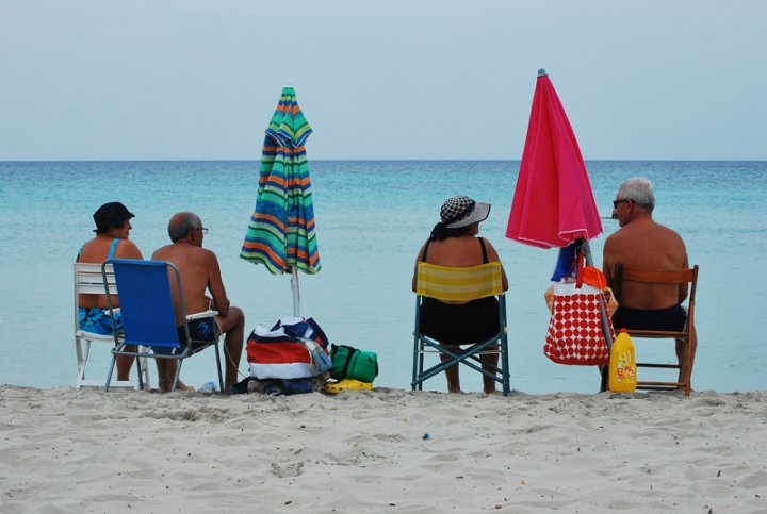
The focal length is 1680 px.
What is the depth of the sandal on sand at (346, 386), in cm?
935.9
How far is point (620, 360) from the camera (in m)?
8.750
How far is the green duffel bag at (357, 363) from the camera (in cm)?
943.0
